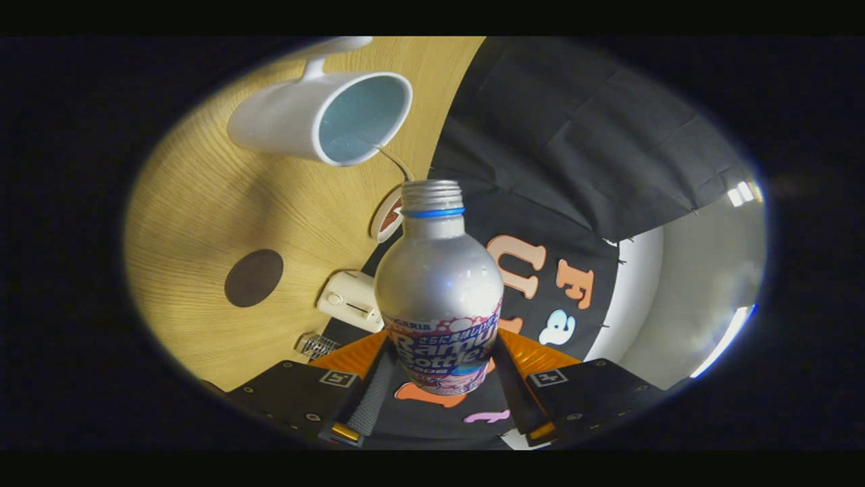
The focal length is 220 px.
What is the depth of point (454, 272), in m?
0.091
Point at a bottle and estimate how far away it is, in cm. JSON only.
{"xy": [440, 288], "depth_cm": 8.9}
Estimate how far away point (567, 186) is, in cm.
76.3
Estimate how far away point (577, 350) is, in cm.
86.1
